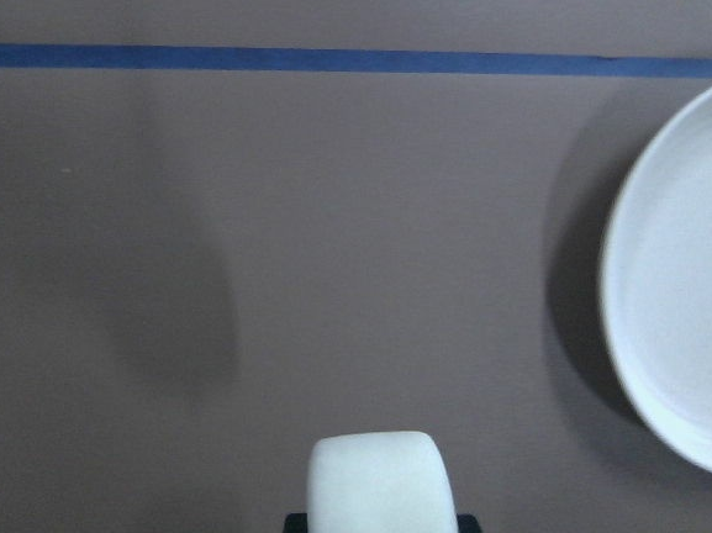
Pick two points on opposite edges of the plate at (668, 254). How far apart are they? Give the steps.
Physical size: about 14.6 cm
Edges: (667, 123), (667, 443)
Size in the image = 443 - 123 = 320 px
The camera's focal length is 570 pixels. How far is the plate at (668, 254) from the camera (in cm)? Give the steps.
Distance = focal length * physical size / size in the image = 570 * 14.6 / 320 = 26.0 cm
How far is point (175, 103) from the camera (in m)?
0.245
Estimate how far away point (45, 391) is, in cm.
23.9
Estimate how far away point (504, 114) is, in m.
0.273
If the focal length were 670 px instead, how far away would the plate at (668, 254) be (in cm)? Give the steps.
Distance = focal length * physical size / size in the image = 670 * 14.6 / 320 = 30.6 cm
